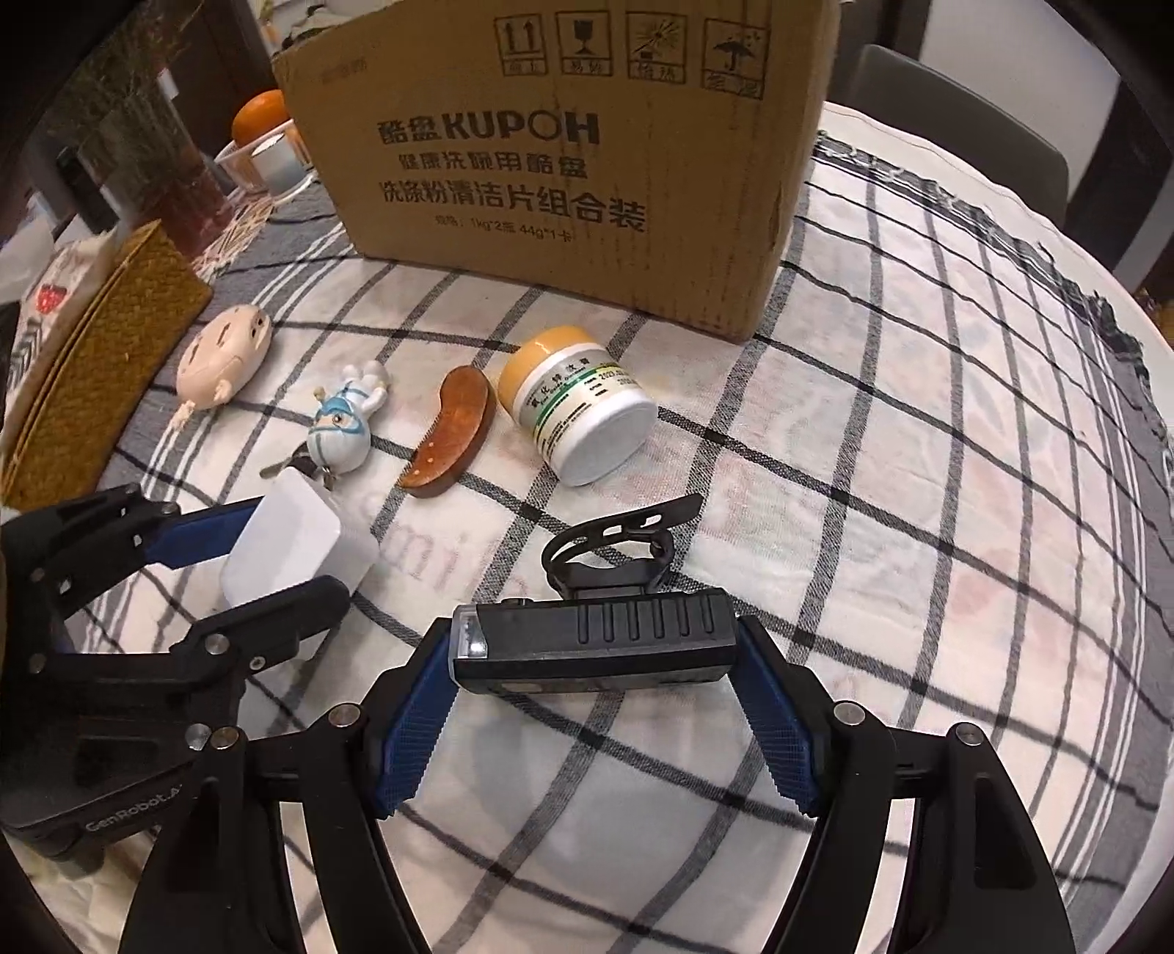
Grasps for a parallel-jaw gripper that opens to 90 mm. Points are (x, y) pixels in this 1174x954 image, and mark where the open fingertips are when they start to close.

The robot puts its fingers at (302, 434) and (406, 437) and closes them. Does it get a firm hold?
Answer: Yes

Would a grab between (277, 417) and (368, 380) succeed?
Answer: No

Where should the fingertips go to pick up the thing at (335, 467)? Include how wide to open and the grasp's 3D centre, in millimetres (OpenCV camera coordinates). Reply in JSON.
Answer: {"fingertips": [[301, 429], [421, 419]], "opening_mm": 66, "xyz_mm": [-101, -35, 171]}

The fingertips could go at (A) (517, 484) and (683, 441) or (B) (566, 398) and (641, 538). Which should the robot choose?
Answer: A

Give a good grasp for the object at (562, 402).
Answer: [[475, 407], [669, 486]]

